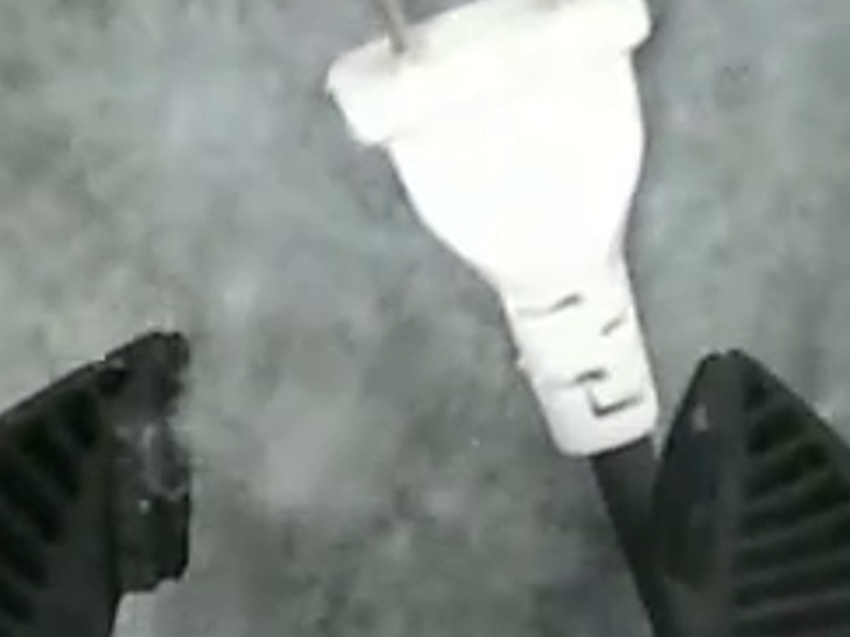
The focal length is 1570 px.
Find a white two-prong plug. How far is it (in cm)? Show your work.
Location: (501, 120)
Opposite edges: (417, 215), (636, 71)
Span in pixels = sqrt((636 - 417)**2 + (215 - 71)**2) = 262 px
Actual span ~ 2.1 cm
Distance = focal length * actual span / span in pixels = 1570 * 2.1 / 262 = 12.6 cm
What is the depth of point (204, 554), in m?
0.135
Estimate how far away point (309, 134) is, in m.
0.128
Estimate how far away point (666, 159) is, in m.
0.132
